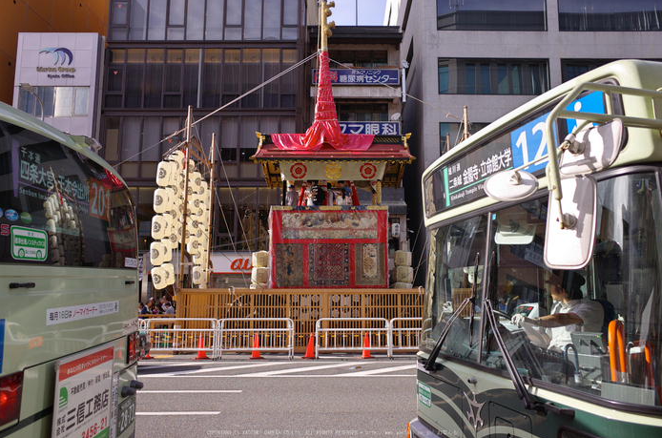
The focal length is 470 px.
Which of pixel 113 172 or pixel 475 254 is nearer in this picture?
pixel 475 254

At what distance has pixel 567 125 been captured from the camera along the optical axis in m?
2.49

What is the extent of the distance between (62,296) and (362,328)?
32.5 ft

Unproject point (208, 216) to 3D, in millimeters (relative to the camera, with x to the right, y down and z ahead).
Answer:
(-4760, -111, 18384)

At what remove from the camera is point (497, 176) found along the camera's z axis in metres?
2.40

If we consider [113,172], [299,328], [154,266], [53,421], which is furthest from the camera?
[154,266]

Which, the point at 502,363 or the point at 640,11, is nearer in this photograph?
the point at 502,363

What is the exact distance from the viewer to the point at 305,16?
2717 centimetres

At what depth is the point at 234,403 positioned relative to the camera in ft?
22.5

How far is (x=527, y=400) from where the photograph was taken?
239 cm

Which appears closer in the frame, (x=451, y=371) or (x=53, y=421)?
(x=53, y=421)

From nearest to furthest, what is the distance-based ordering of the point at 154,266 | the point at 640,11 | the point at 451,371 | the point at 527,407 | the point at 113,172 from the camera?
the point at 527,407, the point at 451,371, the point at 113,172, the point at 154,266, the point at 640,11

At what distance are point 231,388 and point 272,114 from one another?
2026 cm

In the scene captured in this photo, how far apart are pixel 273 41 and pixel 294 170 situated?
1443cm

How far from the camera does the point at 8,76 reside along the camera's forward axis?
26.8m

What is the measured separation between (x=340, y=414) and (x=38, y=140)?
478 cm

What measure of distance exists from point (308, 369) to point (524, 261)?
7786 millimetres

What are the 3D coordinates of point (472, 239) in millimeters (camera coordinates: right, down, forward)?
(995, 147, 3322)

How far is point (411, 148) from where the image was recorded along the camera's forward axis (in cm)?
2896

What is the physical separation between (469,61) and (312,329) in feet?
60.6

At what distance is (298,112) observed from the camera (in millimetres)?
26019

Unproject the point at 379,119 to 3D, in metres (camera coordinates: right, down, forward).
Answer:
(2.79, -5.76, 27.46)

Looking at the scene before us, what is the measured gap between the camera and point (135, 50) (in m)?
26.7
